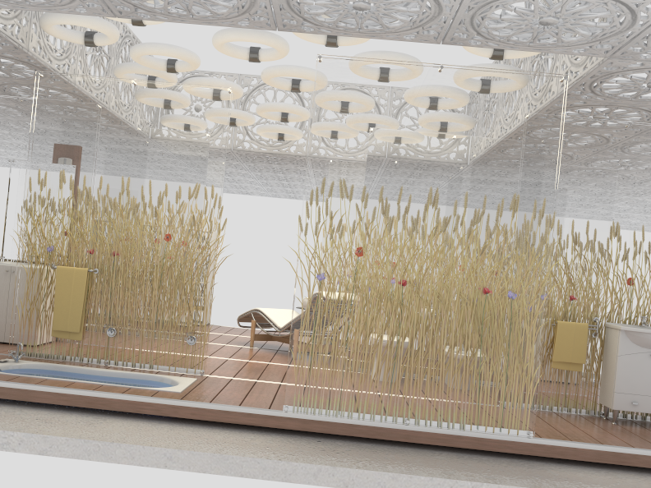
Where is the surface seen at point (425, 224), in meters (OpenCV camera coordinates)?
(0.71, -0.14, 5.26)

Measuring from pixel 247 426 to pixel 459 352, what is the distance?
1.65m

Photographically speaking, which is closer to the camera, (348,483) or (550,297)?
(348,483)

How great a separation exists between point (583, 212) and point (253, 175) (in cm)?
897

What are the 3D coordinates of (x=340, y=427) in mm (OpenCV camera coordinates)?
(109, 1326, 5236)

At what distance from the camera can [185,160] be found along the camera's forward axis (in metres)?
6.56

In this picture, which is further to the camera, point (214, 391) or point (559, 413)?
point (559, 413)

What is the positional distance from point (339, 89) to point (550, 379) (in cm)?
319

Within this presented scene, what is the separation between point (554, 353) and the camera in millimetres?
6328

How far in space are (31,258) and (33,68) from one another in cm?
207

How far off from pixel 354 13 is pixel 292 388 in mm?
2642

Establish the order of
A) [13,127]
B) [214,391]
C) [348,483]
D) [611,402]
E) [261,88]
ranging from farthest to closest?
[261,88] > [13,127] > [611,402] > [214,391] > [348,483]

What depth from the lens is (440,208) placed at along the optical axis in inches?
207

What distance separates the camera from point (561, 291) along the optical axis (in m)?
6.48

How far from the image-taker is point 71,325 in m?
6.43

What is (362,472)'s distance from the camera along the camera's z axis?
4.54 meters

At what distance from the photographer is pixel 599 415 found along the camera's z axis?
6.44 m

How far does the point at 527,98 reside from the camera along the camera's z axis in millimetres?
5285

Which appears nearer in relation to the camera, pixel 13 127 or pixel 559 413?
pixel 559 413

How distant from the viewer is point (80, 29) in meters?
7.98

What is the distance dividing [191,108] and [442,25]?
254cm

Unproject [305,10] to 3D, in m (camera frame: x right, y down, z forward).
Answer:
(-0.14, -1.58, 4.97)

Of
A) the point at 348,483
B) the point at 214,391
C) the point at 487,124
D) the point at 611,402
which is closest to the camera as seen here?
the point at 348,483
